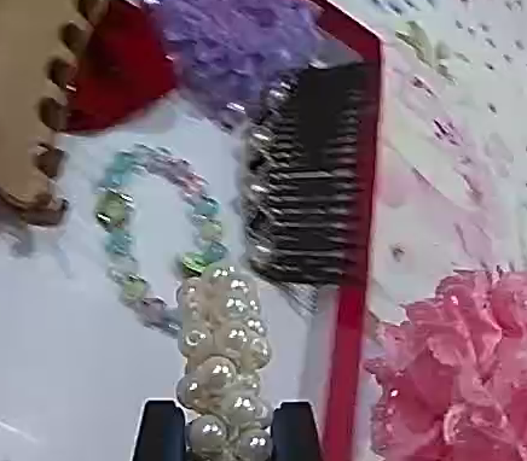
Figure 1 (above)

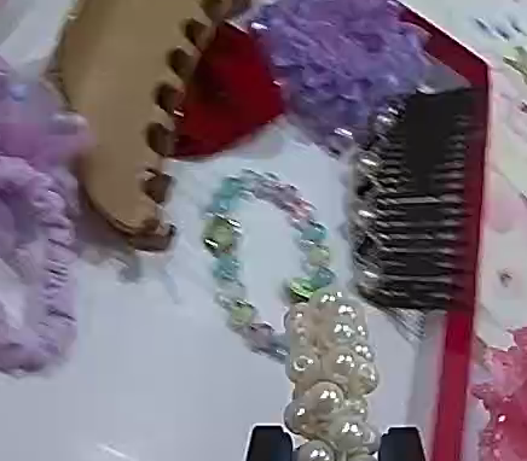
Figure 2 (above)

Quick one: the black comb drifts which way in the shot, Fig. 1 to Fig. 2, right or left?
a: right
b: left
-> a
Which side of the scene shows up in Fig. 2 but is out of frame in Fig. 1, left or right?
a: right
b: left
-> b
